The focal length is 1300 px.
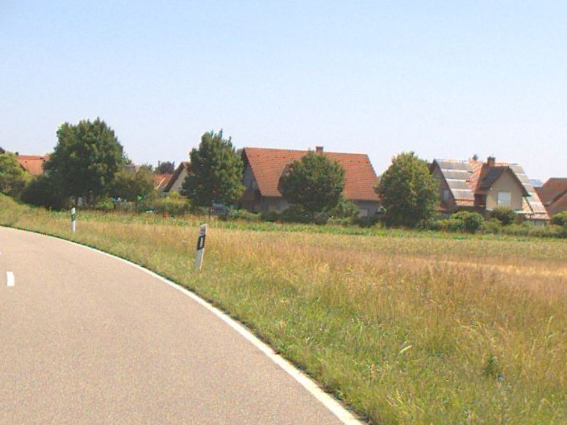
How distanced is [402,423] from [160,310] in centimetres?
922

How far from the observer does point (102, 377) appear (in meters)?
11.1

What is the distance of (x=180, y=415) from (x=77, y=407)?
80 centimetres

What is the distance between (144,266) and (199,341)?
14111mm

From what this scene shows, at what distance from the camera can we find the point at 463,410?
833 cm

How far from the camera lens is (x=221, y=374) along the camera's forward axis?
37.3ft

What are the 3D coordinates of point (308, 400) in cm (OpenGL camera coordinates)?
(19, -137, -1008)

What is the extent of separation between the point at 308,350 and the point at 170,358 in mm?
1378

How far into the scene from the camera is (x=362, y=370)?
1051 cm

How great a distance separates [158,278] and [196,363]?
463 inches

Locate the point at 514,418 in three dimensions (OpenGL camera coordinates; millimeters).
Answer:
(1460, -1245, -8484)

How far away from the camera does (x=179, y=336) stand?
14.4 meters

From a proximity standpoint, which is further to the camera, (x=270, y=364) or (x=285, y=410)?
(x=270, y=364)

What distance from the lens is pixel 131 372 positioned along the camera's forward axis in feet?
37.6

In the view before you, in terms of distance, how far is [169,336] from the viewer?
14390 mm

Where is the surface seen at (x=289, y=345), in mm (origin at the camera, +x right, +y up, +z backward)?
(49, -1281, -13232)

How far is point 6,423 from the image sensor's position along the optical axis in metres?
8.78

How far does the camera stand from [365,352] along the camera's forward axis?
11640 mm

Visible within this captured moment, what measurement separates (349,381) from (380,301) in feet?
21.8
